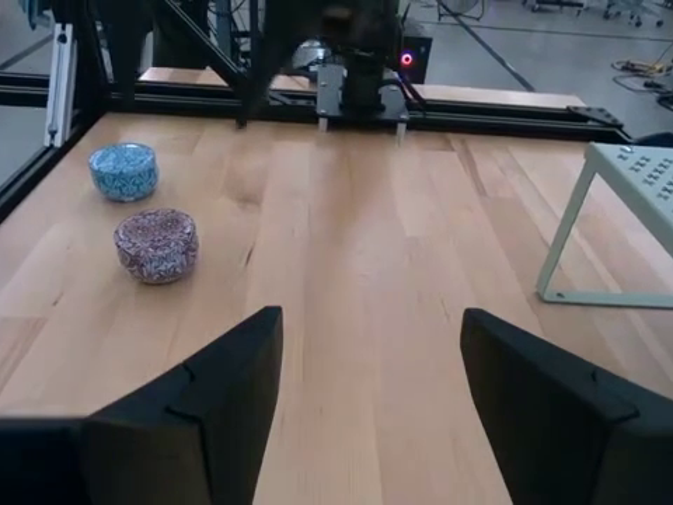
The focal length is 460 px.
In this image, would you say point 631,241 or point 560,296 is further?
point 631,241

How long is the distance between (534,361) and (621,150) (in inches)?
11.83

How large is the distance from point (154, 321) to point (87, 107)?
40.2 centimetres

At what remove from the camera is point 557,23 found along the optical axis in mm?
4604

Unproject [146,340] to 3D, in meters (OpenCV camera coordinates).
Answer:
(-0.136, 0.063, 0.324)

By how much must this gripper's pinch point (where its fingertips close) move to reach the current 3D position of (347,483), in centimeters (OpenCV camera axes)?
(-0.4, 11.3, 14.9)

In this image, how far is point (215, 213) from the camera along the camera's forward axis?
1.472ft

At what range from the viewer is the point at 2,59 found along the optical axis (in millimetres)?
2910

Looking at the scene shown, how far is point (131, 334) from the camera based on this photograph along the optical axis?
328 millimetres

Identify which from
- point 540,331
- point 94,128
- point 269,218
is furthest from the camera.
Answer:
point 94,128

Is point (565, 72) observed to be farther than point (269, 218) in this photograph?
Yes

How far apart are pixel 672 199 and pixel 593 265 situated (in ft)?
0.593

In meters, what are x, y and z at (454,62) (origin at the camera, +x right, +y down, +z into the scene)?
(0.912, -1.461, 3.476)

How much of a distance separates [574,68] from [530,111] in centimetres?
371.6

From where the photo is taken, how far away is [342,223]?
45.2 centimetres

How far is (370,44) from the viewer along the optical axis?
1.844 feet

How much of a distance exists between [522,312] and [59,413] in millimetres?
342

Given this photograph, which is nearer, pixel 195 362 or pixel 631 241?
pixel 195 362

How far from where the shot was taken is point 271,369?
9.3 centimetres

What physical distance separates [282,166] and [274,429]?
0.330 m

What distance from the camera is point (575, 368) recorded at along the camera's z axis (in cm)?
7.4

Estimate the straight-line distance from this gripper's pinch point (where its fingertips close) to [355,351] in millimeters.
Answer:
228

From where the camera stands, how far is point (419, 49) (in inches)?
98.59

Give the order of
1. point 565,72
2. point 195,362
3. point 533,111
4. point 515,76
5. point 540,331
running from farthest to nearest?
point 565,72, point 515,76, point 533,111, point 540,331, point 195,362

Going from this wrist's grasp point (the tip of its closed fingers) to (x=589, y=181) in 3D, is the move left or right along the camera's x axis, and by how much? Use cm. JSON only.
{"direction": "right", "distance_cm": 17.0}

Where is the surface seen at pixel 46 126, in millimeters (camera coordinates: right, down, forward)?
(-345, -150, 536)

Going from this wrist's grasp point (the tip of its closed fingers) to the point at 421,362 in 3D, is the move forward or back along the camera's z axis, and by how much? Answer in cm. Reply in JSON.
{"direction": "forward", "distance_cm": 21.8}
